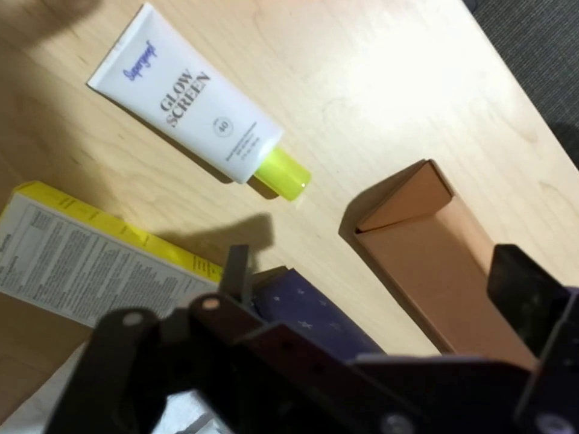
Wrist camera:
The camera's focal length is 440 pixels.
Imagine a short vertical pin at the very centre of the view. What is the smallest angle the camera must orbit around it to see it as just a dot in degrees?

17 deg

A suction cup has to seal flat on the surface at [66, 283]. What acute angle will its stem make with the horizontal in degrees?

89 deg

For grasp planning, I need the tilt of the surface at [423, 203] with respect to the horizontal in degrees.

89 deg

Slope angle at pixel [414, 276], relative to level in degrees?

53 deg

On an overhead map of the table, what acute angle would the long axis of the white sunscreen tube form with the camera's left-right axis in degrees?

39 deg

